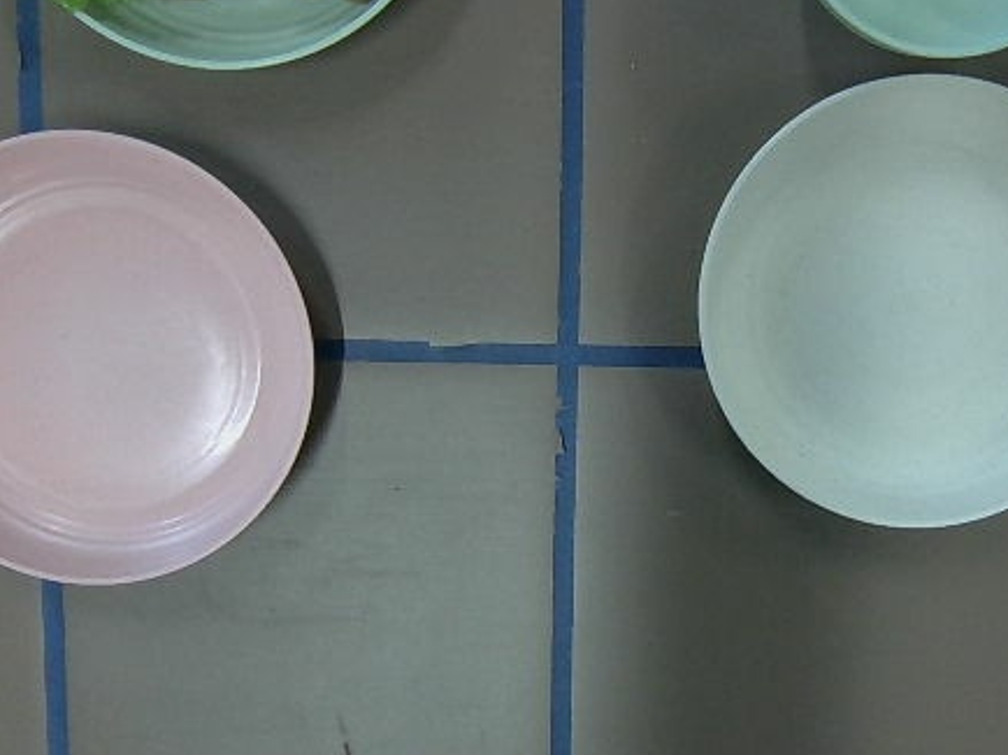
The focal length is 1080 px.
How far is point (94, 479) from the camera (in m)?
0.502
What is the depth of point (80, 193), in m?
0.481
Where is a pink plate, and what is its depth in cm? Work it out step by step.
Location: (101, 351)
Edge pixels: (99, 133), (99, 581)
Size in the image = 581 - 133 = 448 px
Physical size ≈ 20.0 cm
Distance = focal length × physical size / size in the image = 1080 × 20.0 / 448 = 48.2 cm
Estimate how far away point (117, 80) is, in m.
0.485
